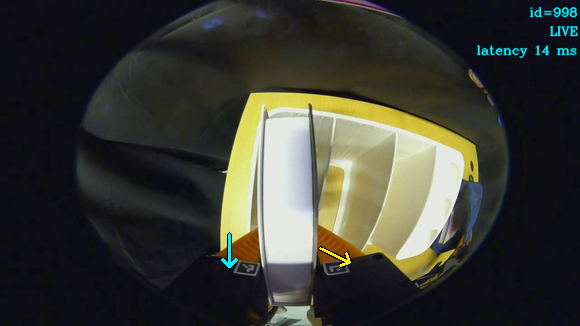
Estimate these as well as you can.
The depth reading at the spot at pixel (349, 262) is 6.2 cm.
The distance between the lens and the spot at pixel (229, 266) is 5.8 cm.
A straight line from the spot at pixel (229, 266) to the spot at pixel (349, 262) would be 7.0 cm long.
